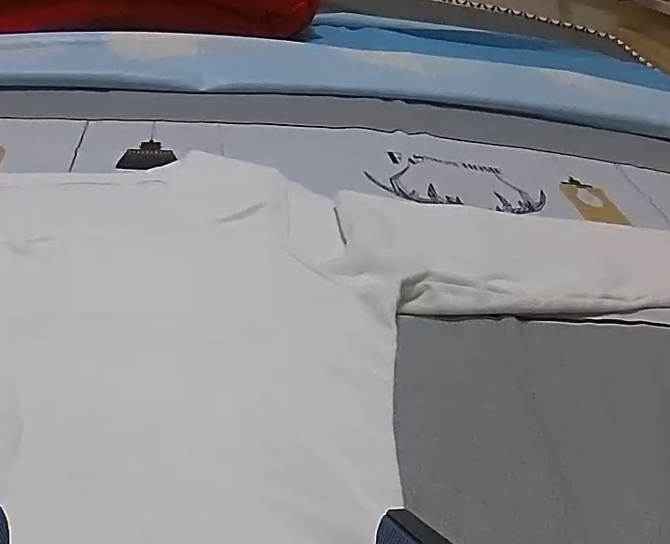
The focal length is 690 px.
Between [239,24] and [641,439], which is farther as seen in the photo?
[239,24]

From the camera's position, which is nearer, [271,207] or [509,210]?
[271,207]

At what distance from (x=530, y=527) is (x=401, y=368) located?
13.0 centimetres

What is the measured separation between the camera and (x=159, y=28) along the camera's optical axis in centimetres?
93.8

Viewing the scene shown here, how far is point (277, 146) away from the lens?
0.68 m

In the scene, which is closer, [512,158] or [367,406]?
[367,406]

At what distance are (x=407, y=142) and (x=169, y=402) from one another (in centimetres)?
46.0

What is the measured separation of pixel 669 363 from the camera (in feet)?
1.58

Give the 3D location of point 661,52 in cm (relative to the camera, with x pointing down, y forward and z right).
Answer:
(-49.0, 137.6, 73.5)

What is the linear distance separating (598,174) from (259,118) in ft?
1.28

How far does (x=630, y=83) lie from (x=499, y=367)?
86.9 cm

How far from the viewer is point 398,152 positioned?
0.71 m

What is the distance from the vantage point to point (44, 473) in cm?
30.5

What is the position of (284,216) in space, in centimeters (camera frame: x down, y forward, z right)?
(-4.4, 55.7, -4.0)

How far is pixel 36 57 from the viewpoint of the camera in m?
0.78

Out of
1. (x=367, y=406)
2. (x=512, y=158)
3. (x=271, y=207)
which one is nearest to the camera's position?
(x=367, y=406)

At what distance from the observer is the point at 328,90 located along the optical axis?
2.695ft

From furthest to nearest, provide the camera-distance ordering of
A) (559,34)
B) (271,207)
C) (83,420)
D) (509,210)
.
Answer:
(559,34), (509,210), (271,207), (83,420)

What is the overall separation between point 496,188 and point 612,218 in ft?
0.41

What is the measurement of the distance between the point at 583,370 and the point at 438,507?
0.577 feet

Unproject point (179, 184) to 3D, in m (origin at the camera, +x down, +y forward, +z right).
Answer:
(-0.075, 0.577, -0.129)

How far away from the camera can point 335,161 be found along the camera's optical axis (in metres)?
0.66

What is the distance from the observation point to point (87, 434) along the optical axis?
0.33m
